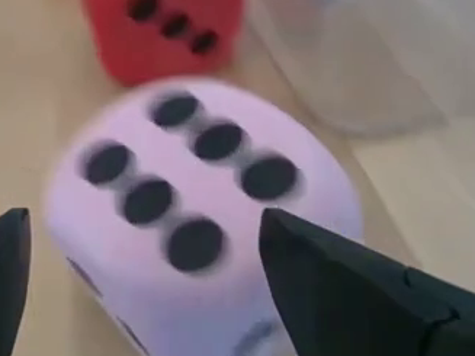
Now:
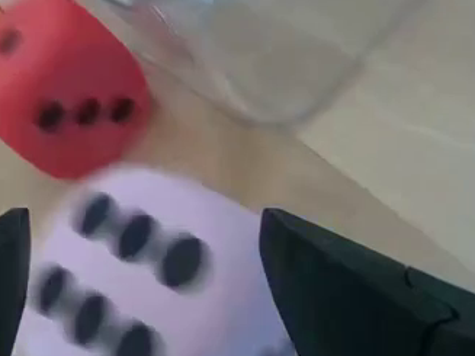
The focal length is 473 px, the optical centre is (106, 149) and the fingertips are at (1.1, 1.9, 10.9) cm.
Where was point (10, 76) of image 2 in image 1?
out of view
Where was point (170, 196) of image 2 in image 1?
[268, 119]
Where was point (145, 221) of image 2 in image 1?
[237, 131]
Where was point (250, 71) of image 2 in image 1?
[338, 75]
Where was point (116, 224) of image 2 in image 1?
[199, 124]
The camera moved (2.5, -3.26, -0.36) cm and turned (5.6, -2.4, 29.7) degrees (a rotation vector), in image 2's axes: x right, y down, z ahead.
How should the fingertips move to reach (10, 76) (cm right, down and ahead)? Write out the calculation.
Same point in image 1: out of view, so can't triangulate
Depth by eye ~ 23.3 cm
Right of the camera = (x - centre x) * depth / focal length = (10 - 106) * 23.3 / 473 = -4.7 cm
Down from the camera = (y - centre y) * depth / focal length = (76 - 149) * 23.3 / 473 = -3.6 cm
Offset = (right, down, depth) - fingertips = (-4.7, -3.6, 23.3) - (1.1, 1.9, 10.9) = (-5.8, -5.5, 12.4) cm
Would the fingertips close on that exact spot? no
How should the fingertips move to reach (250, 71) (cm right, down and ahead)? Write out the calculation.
Same point in image 1: (338, 75)
Lens distortion: small
Corrected for the turn = (338, 75) rotated by (-5.6, 2.4, -29.7) degrees = (301, 9)
Disparity in y = 9 - 71 = -62 px
Pixels from centre = 9 - 149 = -140 px
Depth = (focal length * move down - pixels from centre * move ahead) / disparity = (473 * (-3.26) - (-140) * (-0.36)) / (-62) = (-1541.98 - 50.4) / (-62) = -1592.38 / (-62) = 25.7 cm
Right of the camera = (x - centre x) * depth / focal length = (250 - 106) * 25.7 / 473 = 7.8 cm
Down from the camera = (y - centre y) * depth / focal length = (71 - 149) * 25.7 / 473 = -4.2 cm
Offset = (right, down, depth) - fingertips = (7.8, -4.2, 25.7) - (1.1, 1.9, 10.9) = (6.7, -6.1, 14.8) cm
Would the fingertips close on that exact spot? no
